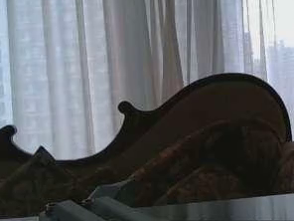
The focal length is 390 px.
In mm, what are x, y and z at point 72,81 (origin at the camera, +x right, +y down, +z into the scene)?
(-451, -183, 2492)

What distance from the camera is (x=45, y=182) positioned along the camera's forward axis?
1.582 meters

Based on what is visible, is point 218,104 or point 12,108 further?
point 12,108

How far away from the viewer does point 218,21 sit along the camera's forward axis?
2448 mm

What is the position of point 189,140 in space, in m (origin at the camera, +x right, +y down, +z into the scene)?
(0.183, 0.129, 1.655)

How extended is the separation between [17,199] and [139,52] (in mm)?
1232

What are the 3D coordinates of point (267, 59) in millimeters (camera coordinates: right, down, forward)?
(786, -334, 2438)

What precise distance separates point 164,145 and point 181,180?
26.0 centimetres

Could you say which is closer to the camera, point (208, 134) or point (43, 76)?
point (208, 134)

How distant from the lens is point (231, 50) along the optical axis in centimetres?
246.1

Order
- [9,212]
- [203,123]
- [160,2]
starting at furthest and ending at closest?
[160,2] → [203,123] → [9,212]

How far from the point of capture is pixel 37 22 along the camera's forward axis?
97.97 inches

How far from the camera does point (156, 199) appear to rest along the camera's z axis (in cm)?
157.0

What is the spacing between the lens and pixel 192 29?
8.058 ft

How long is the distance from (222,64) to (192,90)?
68.8cm

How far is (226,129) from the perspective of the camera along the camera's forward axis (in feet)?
5.294

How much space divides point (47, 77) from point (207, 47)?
1.009 m

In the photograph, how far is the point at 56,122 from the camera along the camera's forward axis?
2505 millimetres

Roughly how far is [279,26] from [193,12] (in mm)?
574

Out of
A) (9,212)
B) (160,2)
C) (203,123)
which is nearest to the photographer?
(9,212)

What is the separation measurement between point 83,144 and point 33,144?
29.3 centimetres

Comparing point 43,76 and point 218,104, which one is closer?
point 218,104

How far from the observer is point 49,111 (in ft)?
8.218
